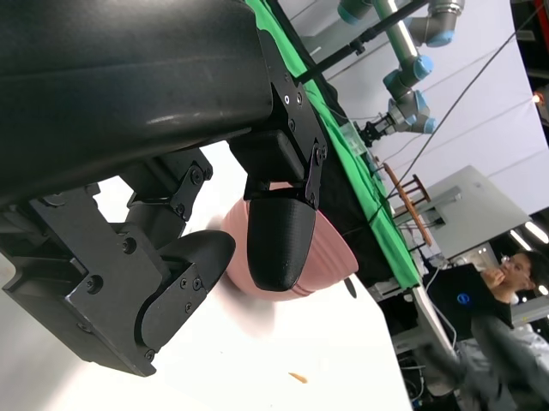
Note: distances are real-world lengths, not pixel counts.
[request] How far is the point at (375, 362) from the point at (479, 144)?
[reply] The direct distance between the point at (375, 362) and the point at (479, 144) works out to 214 cm.
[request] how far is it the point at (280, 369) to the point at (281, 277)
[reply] As the crow flies, the point at (280, 369) to the point at (281, 277) is 24 cm.
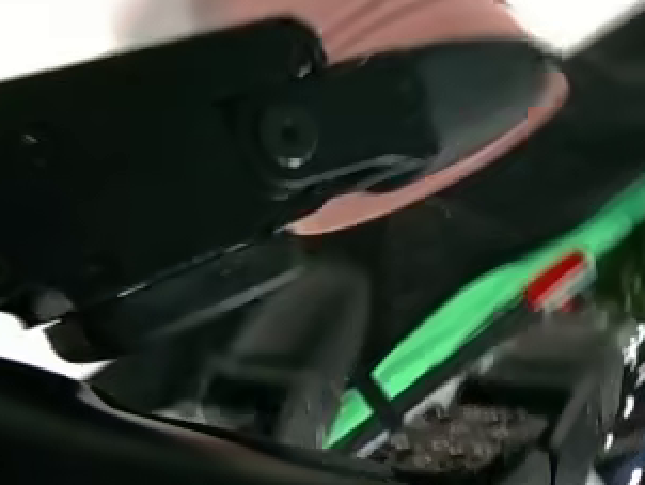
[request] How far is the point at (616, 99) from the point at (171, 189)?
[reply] The direct distance between the point at (616, 99) and the point at (171, 189) works out to 104 cm.
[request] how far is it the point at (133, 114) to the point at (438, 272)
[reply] As the crow flies, the point at (133, 114) to the point at (438, 272) is 88 cm.
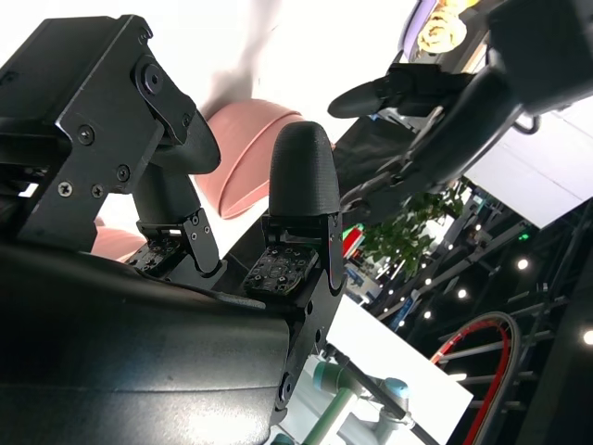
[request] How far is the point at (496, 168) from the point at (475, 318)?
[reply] The direct distance between the point at (496, 168) and the point at (475, 318) works out to 311 cm.
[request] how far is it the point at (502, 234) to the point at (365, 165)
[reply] As the crow flies, the point at (502, 234) to the point at (365, 165) is 448 cm.
